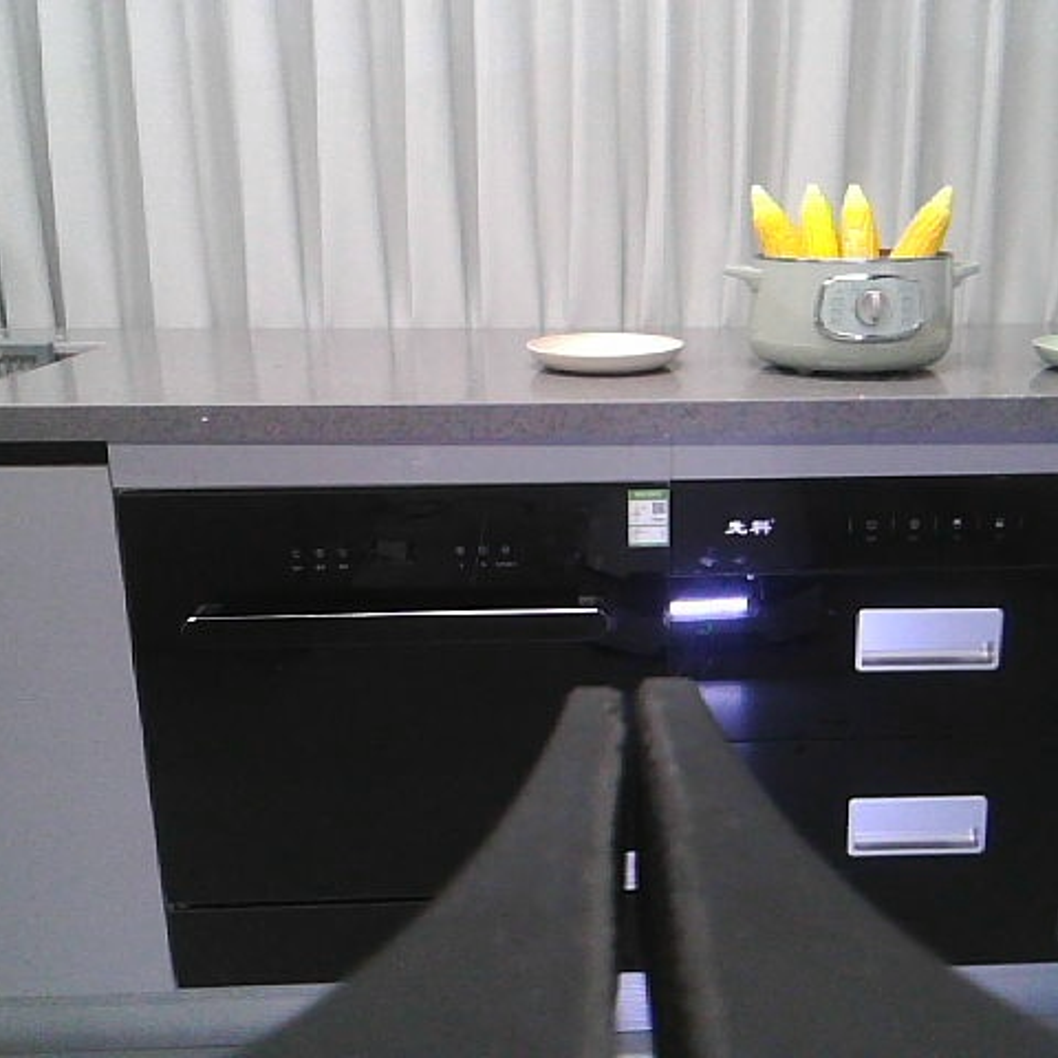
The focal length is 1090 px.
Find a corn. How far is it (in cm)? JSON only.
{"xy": [924, 236], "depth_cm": 129.9}
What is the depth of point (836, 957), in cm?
6.8
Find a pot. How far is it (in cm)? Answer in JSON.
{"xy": [876, 314], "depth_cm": 119.7}
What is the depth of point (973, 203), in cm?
170.0
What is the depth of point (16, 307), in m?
1.712
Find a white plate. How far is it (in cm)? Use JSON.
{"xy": [560, 358], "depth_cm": 127.0}
